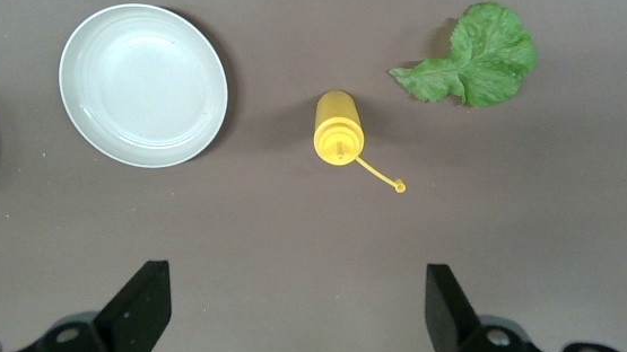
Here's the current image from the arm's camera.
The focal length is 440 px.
On the image's horizontal axis, does the leaf fall left or right of the yellow squeeze bottle?
A. right
B. left
A
To get the leaf onto the yellow squeeze bottle, is the required image direction down or up?
A. down
B. up
A
